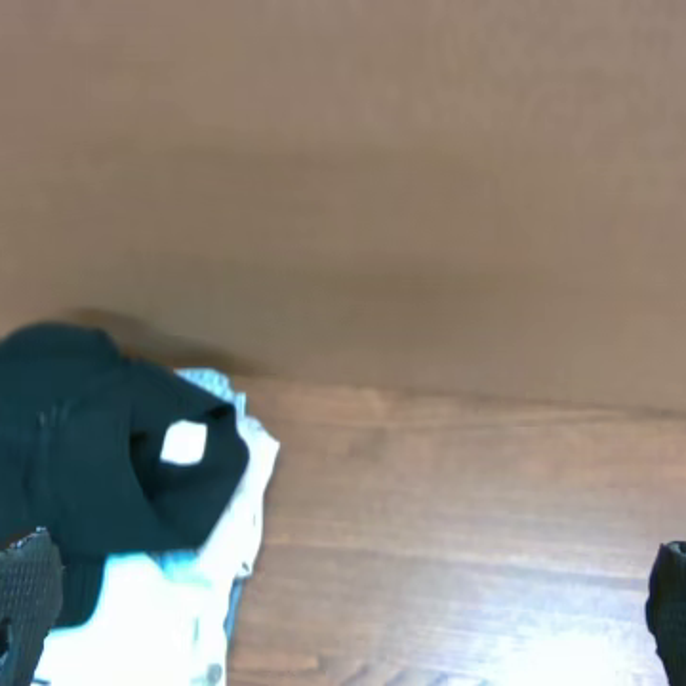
Lateral shift needed to align the end effector with the fabric located at column 23, row 450?
[A] right 21.4 centimetres [B] left 21.4 centimetres
=> [B]
Robot, how far forward along the tool axis is the fabric located at column 23, row 450 from your fingertips?
[A] 44.8 centimetres [B] 14.3 centimetres [C] 25.3 centimetres
=> [C]
